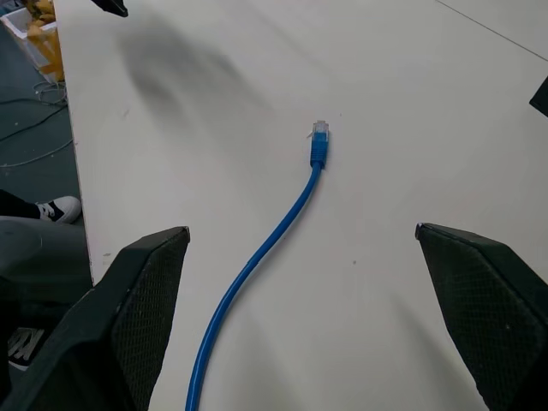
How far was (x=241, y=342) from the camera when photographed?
0.164 meters

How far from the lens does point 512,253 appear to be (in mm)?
72

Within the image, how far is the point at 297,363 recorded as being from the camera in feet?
0.512

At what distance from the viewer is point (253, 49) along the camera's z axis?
31.9 centimetres

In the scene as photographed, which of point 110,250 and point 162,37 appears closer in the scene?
point 110,250

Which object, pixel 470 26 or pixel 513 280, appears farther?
pixel 470 26

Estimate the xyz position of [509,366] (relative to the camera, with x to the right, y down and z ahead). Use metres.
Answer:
(0.046, 0.031, 0.064)

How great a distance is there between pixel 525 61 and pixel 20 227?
524mm

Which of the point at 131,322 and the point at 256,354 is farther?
the point at 256,354

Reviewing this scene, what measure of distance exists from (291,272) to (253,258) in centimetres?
2.2

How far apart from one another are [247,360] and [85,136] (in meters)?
0.211

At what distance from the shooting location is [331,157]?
0.231 metres

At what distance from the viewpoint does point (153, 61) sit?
31.7 cm

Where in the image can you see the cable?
(282, 226)

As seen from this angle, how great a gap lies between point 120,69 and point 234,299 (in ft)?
0.824

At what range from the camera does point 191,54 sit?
31.9 cm

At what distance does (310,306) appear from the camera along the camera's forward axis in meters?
0.172

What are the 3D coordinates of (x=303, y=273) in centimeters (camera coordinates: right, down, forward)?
(1.9, 3.7, 18.3)
